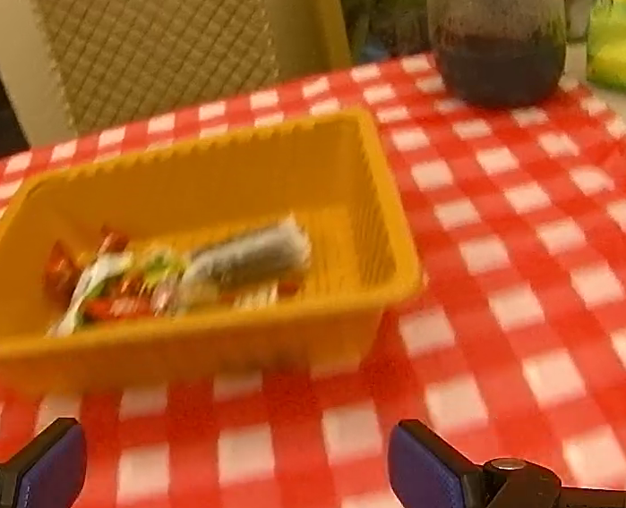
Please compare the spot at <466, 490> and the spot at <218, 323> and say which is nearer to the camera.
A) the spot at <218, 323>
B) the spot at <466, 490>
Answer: B
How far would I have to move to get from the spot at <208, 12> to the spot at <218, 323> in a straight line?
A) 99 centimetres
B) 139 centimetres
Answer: A
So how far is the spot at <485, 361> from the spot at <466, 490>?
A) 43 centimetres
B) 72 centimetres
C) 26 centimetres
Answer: C
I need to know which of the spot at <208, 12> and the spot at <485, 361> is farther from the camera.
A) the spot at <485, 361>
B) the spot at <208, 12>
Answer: B
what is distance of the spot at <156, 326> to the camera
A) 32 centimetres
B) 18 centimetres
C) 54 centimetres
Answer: A
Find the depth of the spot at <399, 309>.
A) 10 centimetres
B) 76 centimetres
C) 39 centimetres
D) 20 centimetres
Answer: C
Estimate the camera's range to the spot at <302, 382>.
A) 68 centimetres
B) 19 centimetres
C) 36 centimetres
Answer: C
